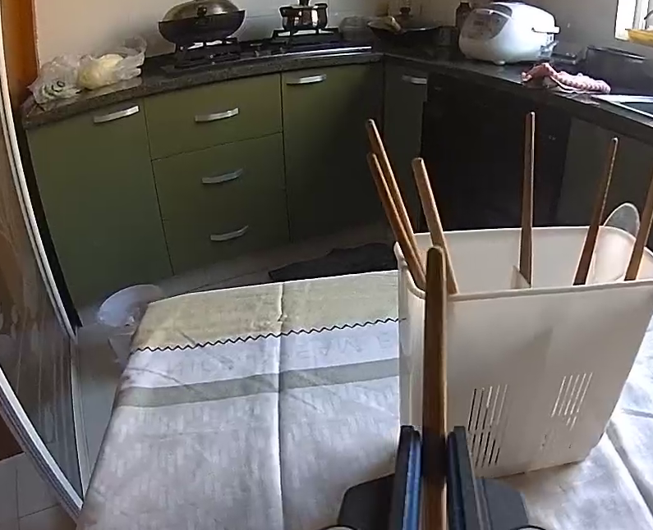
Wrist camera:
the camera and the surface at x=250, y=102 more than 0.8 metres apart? yes
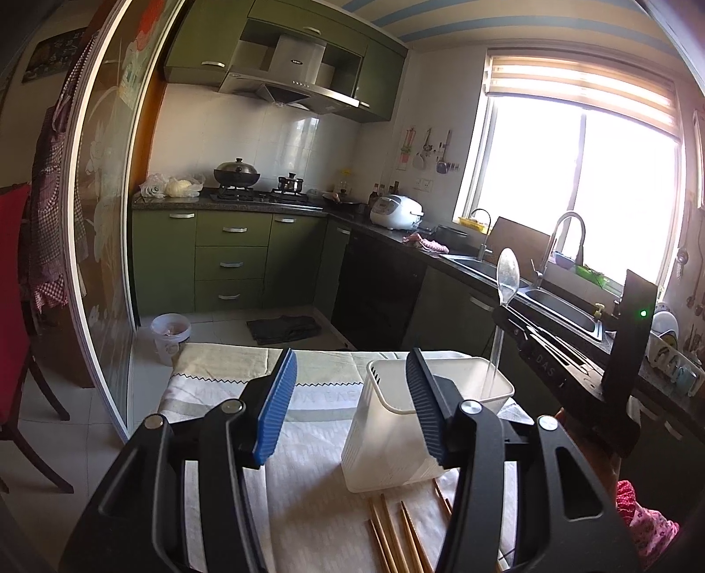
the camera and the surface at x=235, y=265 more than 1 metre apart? yes
